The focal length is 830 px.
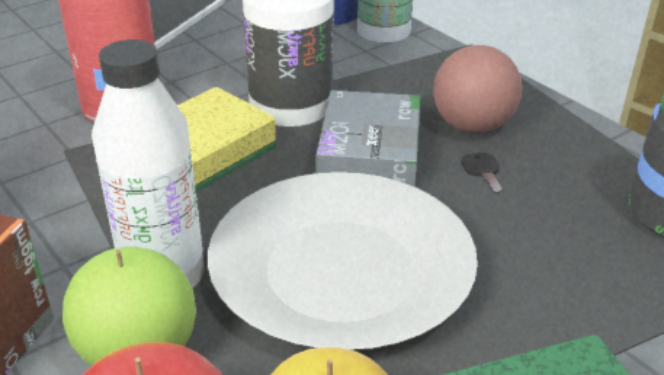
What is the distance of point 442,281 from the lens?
499 mm

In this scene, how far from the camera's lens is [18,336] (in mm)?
457

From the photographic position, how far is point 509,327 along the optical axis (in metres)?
0.486

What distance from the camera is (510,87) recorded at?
0.616 meters

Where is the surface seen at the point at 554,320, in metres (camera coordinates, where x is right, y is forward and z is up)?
(0.131, 0.491, -0.079)

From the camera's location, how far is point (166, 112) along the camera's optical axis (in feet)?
1.456

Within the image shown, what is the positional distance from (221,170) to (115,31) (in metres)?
0.130

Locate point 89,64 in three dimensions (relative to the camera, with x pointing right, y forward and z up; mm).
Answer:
(-184, 626, 93)

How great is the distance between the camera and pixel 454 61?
24.57 inches

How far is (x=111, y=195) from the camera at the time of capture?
462 mm

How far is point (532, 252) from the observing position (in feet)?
1.773
